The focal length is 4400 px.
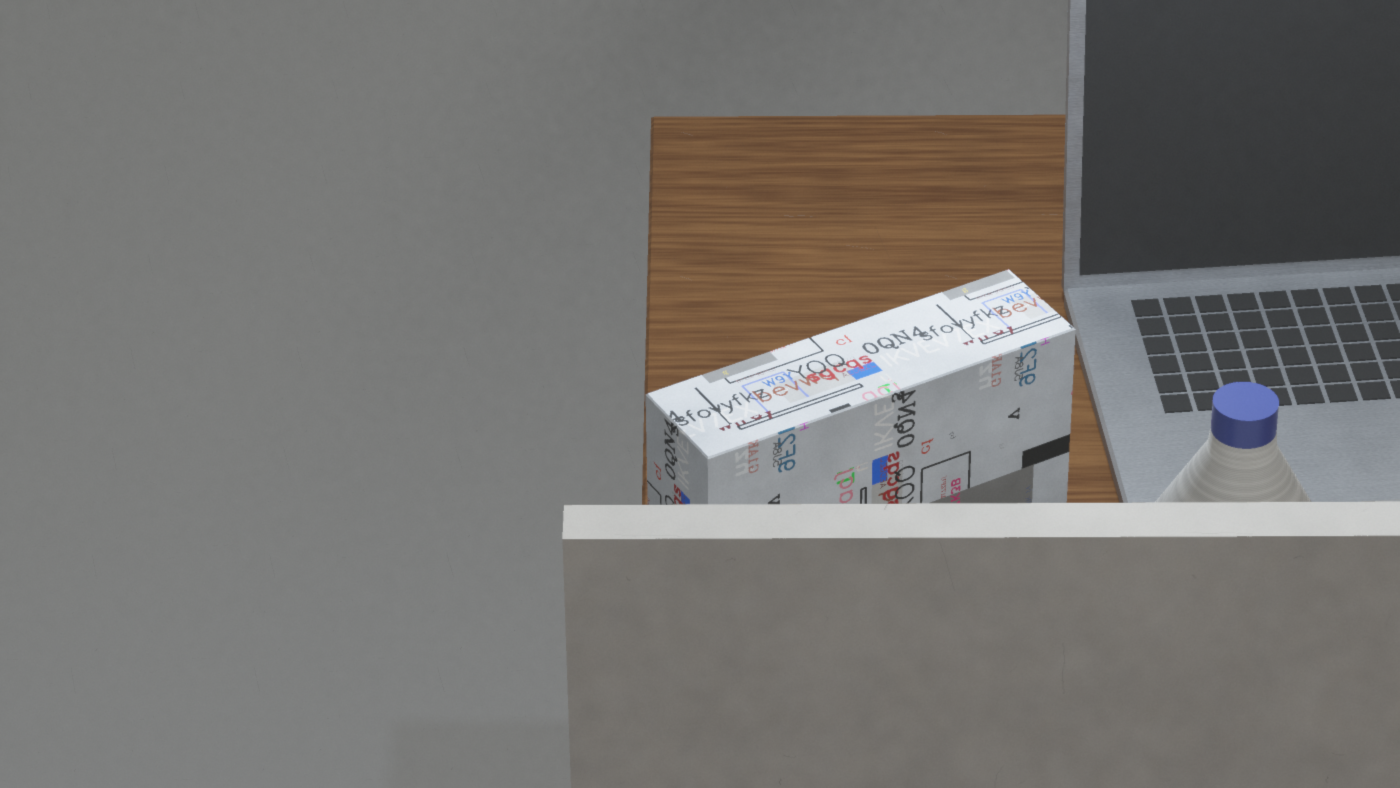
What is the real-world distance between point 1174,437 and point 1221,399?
47.7 cm

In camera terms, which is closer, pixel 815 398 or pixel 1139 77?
pixel 815 398

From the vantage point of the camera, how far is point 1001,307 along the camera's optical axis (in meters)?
2.076

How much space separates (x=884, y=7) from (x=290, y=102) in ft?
2.030

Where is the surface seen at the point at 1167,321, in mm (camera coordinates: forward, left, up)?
(2566, -273, 42)

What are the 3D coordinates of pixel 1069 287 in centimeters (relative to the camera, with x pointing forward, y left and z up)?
(259.4, -21.8, 6.3)

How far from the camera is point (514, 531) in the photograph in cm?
380.1

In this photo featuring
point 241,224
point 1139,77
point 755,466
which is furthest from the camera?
point 241,224

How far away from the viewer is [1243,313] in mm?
2570

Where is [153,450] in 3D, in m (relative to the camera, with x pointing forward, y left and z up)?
(3.900, 0.484, -0.050)

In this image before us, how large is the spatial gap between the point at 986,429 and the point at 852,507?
474 mm

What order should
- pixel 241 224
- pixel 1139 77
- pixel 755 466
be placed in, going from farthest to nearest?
pixel 241 224, pixel 1139 77, pixel 755 466

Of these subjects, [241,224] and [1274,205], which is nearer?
[1274,205]

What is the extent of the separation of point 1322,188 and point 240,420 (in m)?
1.570

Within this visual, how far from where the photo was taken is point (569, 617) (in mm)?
1608

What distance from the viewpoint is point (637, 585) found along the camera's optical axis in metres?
1.599

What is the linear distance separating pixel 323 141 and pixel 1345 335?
1.914m

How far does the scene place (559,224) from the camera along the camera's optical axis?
4.183 meters

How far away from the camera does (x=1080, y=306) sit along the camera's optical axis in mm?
2579

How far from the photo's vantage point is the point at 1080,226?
2575 mm

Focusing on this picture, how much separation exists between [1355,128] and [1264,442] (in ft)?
1.980

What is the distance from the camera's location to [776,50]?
4432 mm

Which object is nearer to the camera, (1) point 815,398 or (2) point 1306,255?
(1) point 815,398
